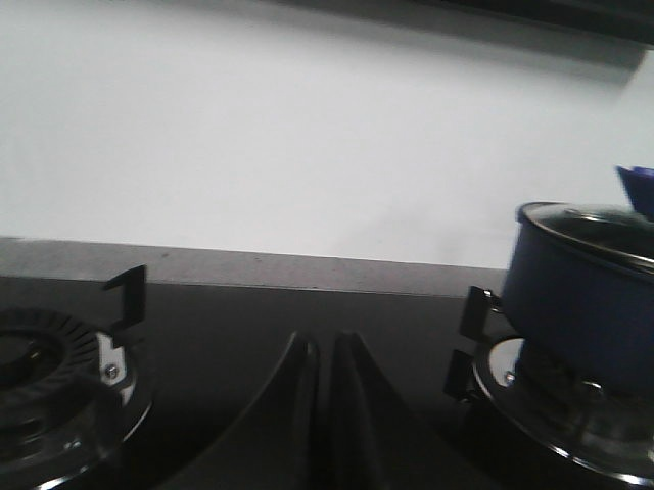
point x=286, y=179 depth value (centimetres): 58.4
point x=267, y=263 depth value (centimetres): 58.4
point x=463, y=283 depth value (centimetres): 61.5
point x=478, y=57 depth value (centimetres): 57.7
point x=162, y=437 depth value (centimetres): 31.4
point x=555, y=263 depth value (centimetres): 34.6
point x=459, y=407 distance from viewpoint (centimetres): 38.5
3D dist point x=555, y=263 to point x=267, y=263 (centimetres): 32.8
